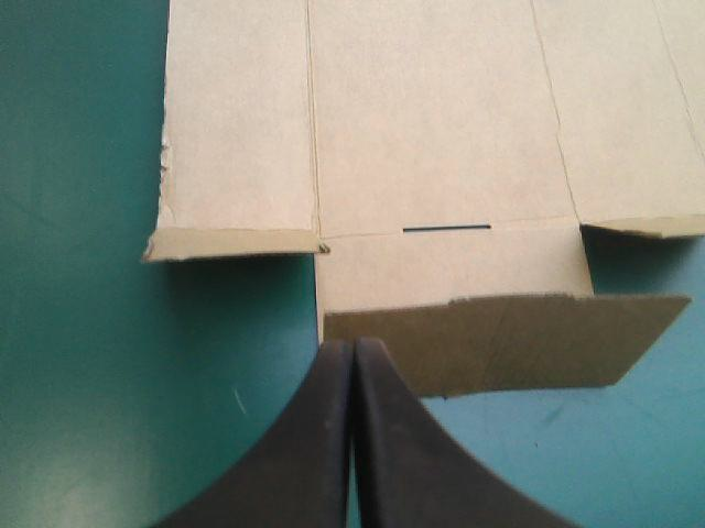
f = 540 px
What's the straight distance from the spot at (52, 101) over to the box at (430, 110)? 26 cm
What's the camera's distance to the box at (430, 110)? 39 cm
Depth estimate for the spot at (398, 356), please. 28 cm
